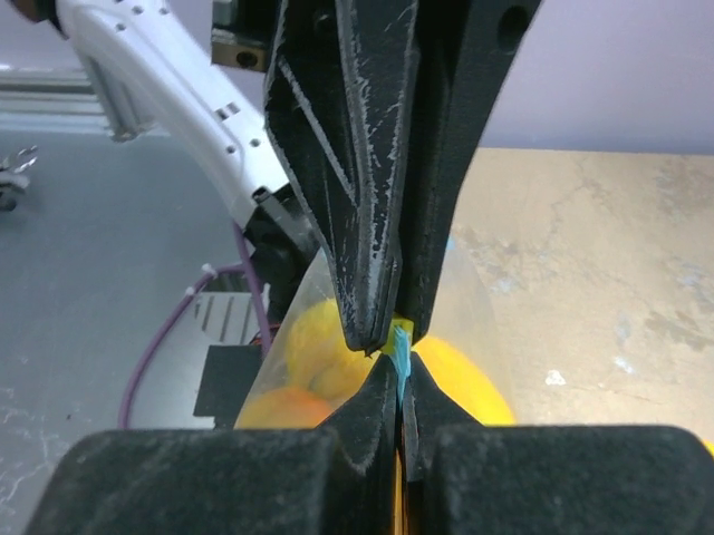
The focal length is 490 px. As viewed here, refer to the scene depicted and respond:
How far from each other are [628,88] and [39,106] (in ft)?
2.552

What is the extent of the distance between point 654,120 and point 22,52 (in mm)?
892

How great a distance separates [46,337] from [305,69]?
436mm

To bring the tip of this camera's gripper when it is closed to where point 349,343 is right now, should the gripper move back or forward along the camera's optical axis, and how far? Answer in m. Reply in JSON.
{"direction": "back", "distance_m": 0.021}

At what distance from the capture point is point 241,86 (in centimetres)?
66.1

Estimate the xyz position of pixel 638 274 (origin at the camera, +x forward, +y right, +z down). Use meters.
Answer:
(0.492, 0.303, 0.008)

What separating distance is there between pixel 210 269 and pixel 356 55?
0.426 metres

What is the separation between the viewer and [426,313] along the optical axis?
0.126 metres

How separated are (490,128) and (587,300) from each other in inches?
11.30

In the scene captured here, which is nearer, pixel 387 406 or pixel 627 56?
pixel 387 406

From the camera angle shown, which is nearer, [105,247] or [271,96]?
[271,96]

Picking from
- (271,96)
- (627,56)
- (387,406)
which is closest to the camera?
(387,406)

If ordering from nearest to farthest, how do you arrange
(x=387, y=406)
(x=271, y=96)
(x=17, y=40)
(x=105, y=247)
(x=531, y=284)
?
1. (x=387, y=406)
2. (x=271, y=96)
3. (x=531, y=284)
4. (x=105, y=247)
5. (x=17, y=40)

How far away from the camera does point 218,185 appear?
1.224 ft

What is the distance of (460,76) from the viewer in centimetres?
10.5

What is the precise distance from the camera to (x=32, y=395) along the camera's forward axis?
42.2 cm

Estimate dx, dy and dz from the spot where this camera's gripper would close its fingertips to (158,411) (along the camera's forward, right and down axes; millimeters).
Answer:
(261, -173, 90)

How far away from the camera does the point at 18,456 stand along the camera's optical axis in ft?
1.280

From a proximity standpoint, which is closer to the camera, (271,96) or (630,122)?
(271,96)

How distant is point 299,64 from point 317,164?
0.027 m

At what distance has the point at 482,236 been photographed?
0.533m

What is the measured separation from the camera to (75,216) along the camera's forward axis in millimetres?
555

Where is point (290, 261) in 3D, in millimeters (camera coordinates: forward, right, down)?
(354, -46, -4)

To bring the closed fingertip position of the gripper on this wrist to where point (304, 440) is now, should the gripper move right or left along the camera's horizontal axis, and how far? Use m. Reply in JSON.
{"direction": "left", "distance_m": 0.017}

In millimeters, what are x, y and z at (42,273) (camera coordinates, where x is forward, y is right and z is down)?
(505, -307, 6)

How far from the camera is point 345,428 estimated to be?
82 mm

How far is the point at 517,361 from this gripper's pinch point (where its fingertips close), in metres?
0.320
